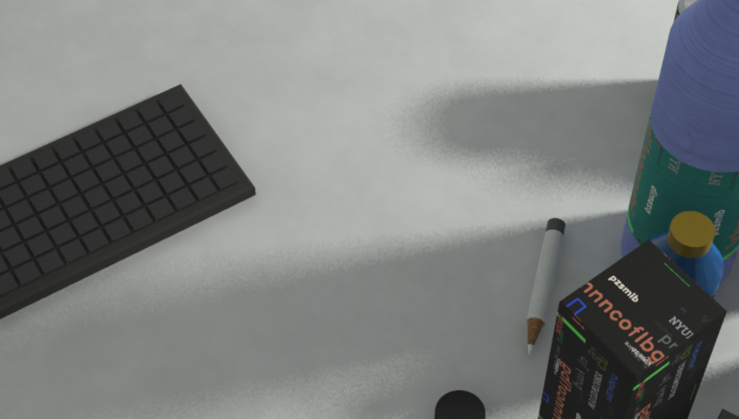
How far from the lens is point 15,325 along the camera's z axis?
1061 mm

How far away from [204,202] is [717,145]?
408 millimetres

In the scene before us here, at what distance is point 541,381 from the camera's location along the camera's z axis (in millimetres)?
1028

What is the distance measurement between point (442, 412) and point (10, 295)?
1.115 ft

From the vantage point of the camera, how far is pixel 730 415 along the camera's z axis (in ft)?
3.007

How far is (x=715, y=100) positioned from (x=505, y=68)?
0.339 m

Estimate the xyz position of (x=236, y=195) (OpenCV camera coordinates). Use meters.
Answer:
(-0.106, -0.011, 1.117)

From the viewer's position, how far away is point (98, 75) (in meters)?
1.210

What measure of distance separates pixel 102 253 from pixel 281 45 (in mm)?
264

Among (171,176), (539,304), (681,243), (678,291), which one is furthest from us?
(171,176)

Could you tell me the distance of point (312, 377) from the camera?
1.032 meters

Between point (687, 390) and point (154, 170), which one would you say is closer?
point (687, 390)

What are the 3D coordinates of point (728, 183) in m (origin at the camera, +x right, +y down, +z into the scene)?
(0.245, -0.018, 0.956)

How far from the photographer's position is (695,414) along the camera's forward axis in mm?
1011

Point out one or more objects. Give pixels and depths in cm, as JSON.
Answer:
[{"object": "marker", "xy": [545, 279], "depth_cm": 106.4}]

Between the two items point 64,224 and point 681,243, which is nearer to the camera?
point 681,243

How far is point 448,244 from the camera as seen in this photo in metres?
1.101

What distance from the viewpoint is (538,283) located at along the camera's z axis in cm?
106.4
